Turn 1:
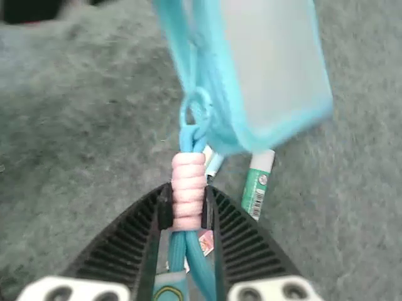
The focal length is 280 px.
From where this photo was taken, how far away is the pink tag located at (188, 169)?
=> Roughly 5.3 inches
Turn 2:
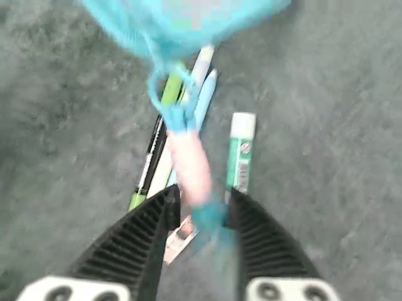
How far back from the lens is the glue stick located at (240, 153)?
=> Roughly 10.1 inches
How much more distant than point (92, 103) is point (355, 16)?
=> Roughly 2.4 inches
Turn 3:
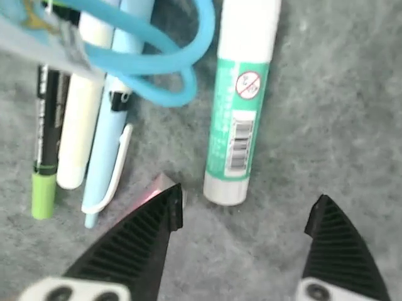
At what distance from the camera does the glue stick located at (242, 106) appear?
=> Roughly 4.5 inches
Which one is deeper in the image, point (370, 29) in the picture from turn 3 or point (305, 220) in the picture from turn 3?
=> Point (305, 220) in the picture from turn 3
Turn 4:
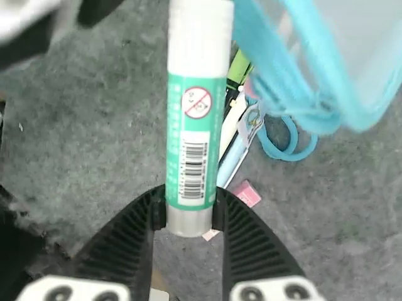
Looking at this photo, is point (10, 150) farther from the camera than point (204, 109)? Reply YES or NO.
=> YES
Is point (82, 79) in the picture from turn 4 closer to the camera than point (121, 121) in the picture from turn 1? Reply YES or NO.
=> YES
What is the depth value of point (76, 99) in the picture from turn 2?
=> Roughly 9.6 inches
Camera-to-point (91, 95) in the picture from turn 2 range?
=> Roughly 9.7 inches
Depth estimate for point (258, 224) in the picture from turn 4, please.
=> Roughly 4.2 inches
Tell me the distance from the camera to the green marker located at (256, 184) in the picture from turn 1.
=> Roughly 10.9 inches
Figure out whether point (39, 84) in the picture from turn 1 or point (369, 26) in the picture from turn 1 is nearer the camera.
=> Point (39, 84) in the picture from turn 1
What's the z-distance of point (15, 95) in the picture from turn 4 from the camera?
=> Roughly 8.9 inches
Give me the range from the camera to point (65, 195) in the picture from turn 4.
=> Roughly 9.7 inches
